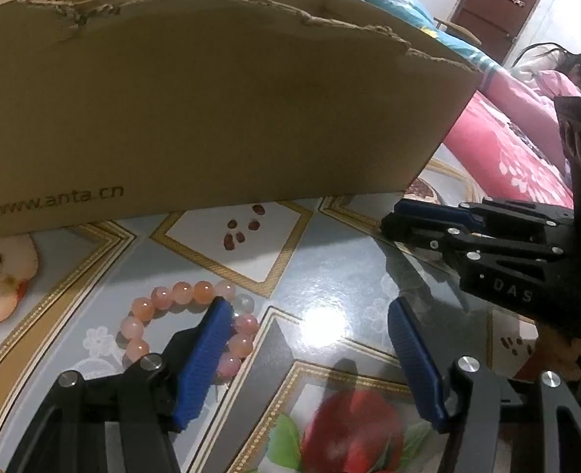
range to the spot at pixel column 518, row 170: 285 mm.
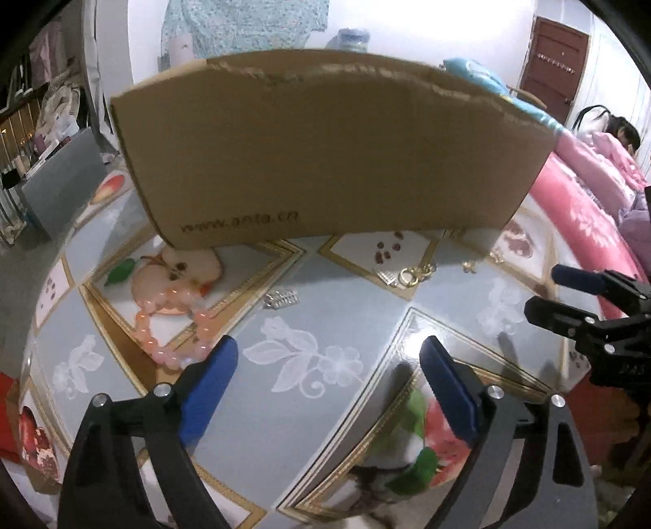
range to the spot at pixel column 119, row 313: 121 mm.
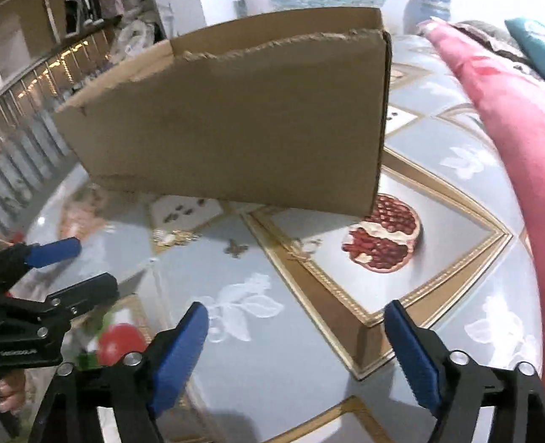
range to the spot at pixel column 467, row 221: 135 mm.
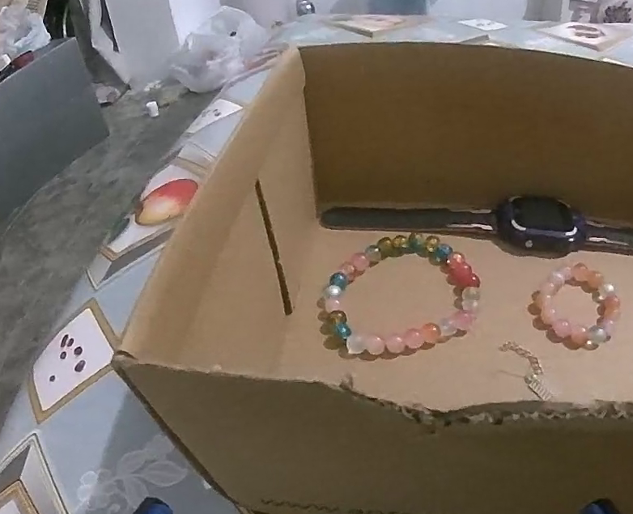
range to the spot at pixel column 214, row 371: 114 mm.
